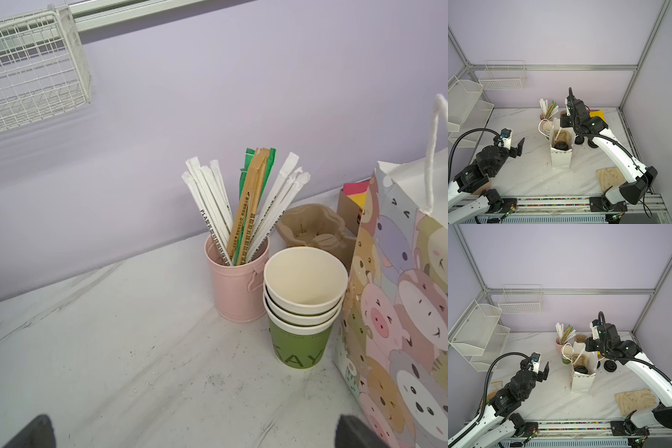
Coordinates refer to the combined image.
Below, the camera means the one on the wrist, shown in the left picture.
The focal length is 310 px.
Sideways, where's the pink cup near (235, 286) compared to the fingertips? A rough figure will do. Right: 0.06 meters.
